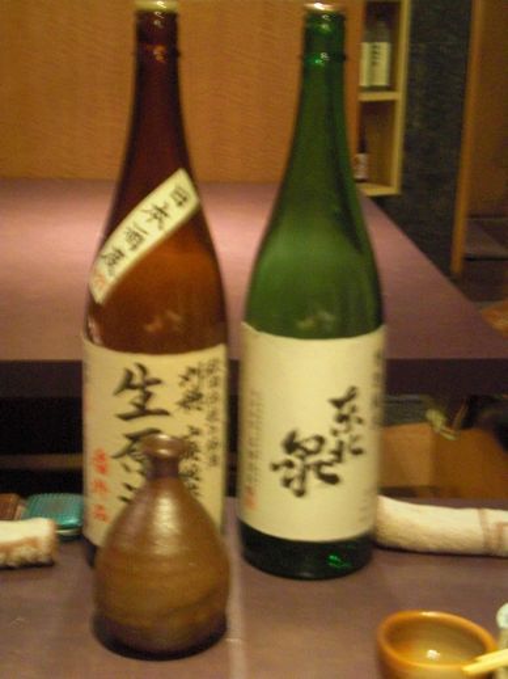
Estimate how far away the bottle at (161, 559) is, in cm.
78.9
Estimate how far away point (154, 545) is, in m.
0.75
